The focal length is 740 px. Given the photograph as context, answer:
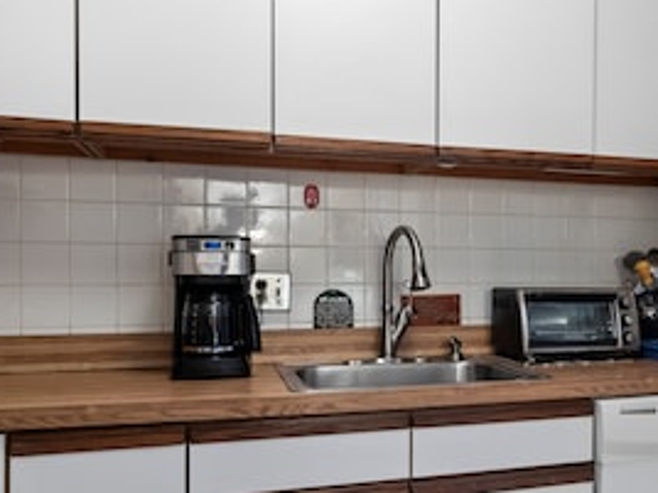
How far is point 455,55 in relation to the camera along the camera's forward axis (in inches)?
79.6

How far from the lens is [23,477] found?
1.57 meters

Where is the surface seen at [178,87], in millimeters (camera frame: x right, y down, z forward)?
(-337, -376, 1924)

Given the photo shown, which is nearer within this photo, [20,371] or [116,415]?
[116,415]

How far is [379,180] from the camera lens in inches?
92.1

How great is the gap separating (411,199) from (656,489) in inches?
44.7

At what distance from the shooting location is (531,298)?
2157mm

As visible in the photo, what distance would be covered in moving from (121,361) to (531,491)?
3.86 feet

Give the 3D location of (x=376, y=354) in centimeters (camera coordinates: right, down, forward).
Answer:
(16, 33, 227)

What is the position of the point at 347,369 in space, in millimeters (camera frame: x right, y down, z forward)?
(64, 357, 2171)

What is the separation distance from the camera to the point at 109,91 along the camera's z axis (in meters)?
1.90

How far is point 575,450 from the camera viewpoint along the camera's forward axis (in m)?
1.73

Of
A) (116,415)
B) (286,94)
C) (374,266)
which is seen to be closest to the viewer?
(116,415)

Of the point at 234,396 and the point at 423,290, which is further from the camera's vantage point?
the point at 423,290

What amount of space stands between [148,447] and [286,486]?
29 cm

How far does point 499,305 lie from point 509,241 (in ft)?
0.80

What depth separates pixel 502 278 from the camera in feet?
7.84

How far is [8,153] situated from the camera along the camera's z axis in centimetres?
221

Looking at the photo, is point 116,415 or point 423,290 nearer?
point 116,415

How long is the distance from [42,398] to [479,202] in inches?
53.8

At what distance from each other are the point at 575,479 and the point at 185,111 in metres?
1.31

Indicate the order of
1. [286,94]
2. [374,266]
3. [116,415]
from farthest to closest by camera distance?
1. [374,266]
2. [286,94]
3. [116,415]

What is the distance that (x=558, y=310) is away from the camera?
2171 mm
